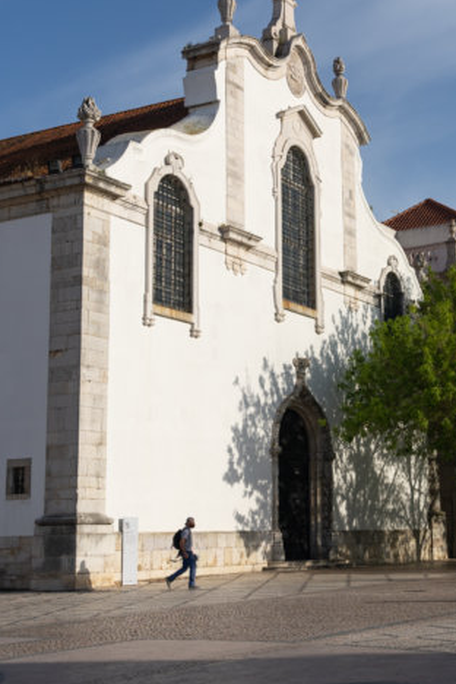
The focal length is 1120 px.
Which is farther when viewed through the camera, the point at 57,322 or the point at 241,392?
the point at 241,392

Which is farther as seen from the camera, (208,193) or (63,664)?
(208,193)

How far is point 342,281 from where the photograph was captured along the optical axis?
35672 mm

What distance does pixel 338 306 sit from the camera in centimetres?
3538

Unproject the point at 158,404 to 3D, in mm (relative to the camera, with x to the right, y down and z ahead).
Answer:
(-1648, 1473, 26606)

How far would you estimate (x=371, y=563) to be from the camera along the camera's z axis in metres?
35.2

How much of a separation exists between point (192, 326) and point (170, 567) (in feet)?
19.6

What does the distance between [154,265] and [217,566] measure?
7755 millimetres

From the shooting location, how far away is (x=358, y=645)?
11.7 meters

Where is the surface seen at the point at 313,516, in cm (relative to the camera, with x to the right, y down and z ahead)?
(253, 517, 3323)

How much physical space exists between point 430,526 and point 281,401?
10.3 m

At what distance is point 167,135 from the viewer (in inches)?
1105

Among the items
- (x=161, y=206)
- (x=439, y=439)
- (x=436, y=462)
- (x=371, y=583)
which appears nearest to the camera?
(x=371, y=583)

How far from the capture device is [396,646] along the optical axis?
11.4m

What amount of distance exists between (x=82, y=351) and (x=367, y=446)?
46.8ft

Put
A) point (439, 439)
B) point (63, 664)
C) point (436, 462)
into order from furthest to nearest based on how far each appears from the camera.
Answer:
point (436, 462), point (439, 439), point (63, 664)

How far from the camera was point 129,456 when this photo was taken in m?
25.4

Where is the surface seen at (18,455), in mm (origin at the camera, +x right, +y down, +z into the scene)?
(-4621, 2495, 24732)

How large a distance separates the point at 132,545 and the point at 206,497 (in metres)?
3.93

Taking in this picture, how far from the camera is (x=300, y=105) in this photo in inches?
1352

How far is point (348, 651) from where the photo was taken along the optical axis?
36.6ft

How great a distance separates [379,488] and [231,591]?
50.0ft

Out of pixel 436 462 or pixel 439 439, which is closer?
pixel 439 439
